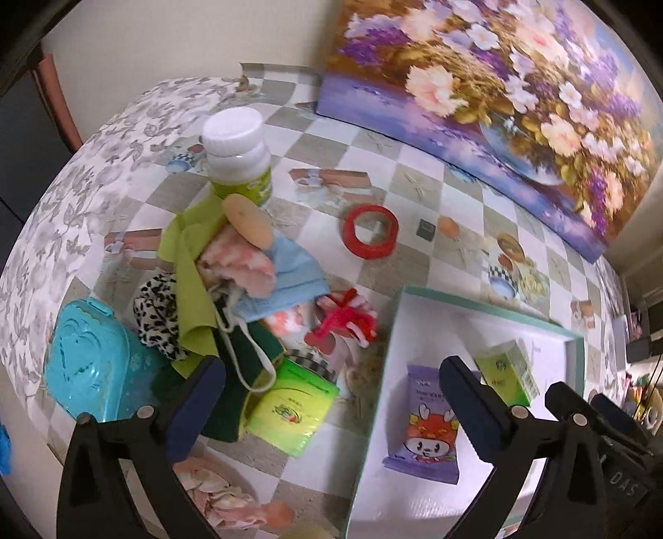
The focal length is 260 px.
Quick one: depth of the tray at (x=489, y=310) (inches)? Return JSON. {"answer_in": 8.1}
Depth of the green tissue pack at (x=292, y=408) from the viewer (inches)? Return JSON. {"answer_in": 6.4}
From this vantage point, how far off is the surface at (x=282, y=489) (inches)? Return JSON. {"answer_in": 6.1}
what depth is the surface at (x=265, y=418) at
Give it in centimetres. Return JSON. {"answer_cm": 15.7}
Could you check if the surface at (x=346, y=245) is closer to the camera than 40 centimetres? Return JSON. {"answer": true}
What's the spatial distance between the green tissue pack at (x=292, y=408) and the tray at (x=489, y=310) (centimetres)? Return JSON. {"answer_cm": 19.3}
